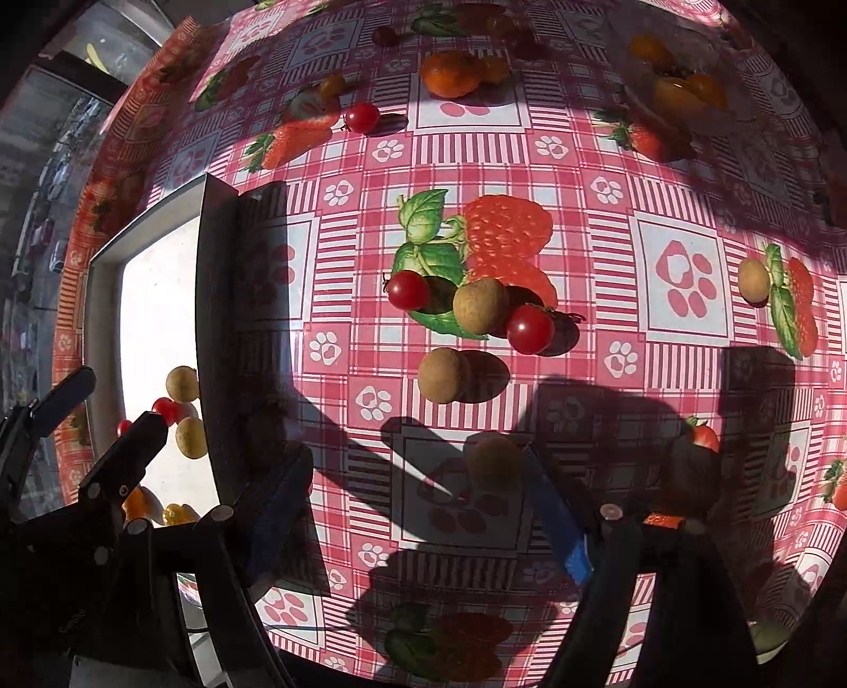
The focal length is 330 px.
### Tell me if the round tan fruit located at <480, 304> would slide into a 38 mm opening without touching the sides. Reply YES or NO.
YES

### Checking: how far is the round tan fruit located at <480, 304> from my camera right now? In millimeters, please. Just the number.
132

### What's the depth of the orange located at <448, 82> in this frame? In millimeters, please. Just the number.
137

